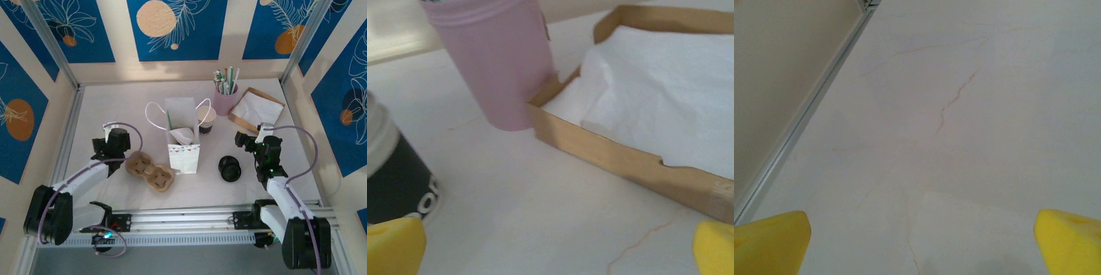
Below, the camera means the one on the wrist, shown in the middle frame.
If I wanted my jaws lined up with the pink straw cup at x=491, y=53, how far would I slide sideways?
[1] right: 62 mm
[2] left: 62 mm
2
How much more must the gripper move forward for its fingers to be level with the brown napkin box at x=640, y=164?
[1] 113 mm
[2] 75 mm
1
Which way should I jog the tool to line it up with the brown napkin box at x=640, y=164, left or right?
[1] right
[2] left
1
What forward distance along the approach axis separates the fingertips from the pink straw cup at x=491, y=53?
[1] 93 mm
[2] 188 mm
[3] 380 mm
[4] 766 mm
2
